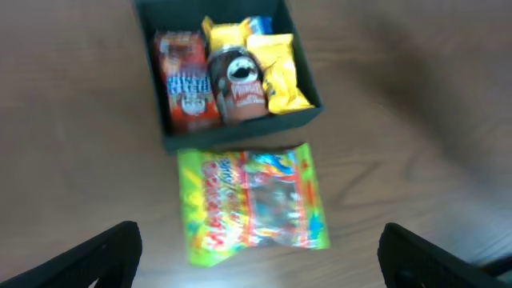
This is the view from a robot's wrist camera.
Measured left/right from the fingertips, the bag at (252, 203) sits 0.7 cm to the left.
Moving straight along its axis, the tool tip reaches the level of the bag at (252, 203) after 18.6 cm.
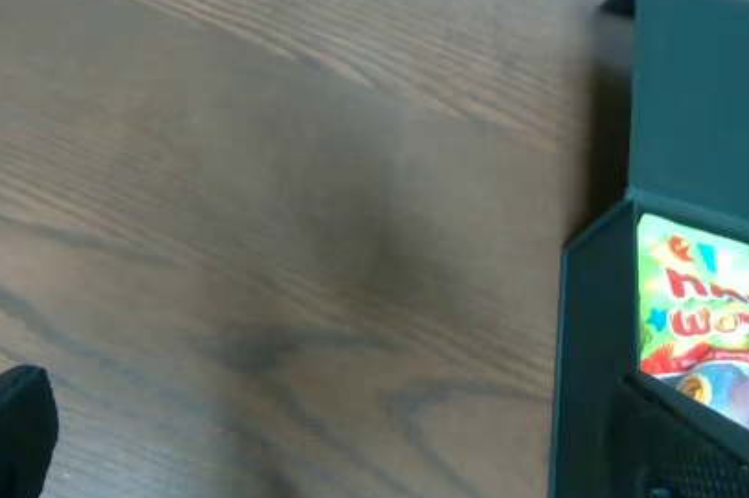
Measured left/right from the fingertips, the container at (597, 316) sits 15.6 cm to the right.
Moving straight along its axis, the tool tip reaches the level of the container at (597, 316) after 20.5 cm.
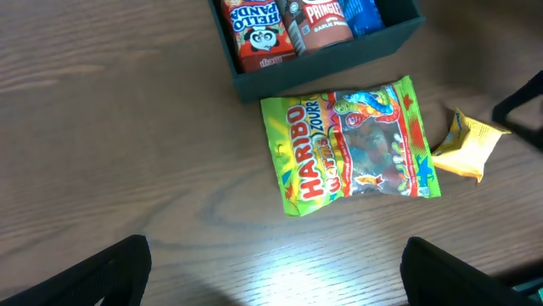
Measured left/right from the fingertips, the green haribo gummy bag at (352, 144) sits 8.6 cm to the right.
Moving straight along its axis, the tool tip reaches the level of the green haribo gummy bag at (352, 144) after 20.3 cm.
